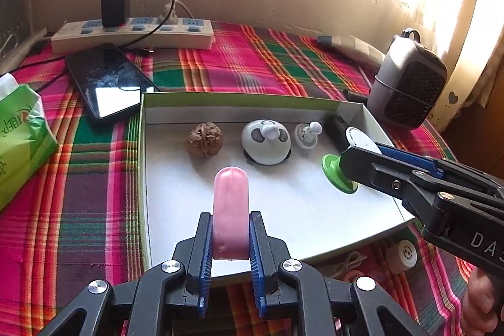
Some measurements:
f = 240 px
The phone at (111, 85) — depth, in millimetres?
225 mm
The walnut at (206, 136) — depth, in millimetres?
181 mm
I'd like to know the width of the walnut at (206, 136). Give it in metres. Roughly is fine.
0.03 m
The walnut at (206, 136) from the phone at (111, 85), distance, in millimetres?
132 mm
